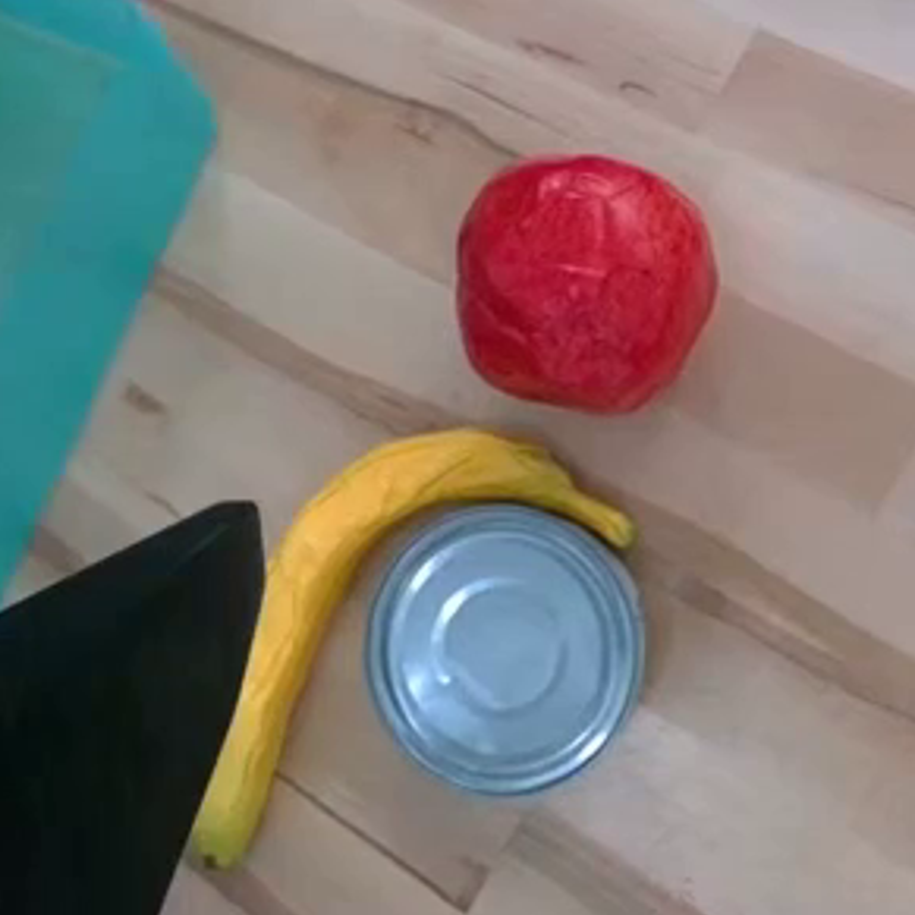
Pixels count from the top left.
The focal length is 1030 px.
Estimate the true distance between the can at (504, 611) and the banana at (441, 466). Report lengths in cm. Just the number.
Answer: 4.9
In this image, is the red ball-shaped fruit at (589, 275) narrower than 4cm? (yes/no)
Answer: No.
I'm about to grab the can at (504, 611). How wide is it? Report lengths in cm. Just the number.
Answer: 8.5
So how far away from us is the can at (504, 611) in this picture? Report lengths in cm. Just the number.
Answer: 31.3
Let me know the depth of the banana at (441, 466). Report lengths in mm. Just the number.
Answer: 323
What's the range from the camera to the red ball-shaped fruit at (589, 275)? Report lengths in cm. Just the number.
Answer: 27.6
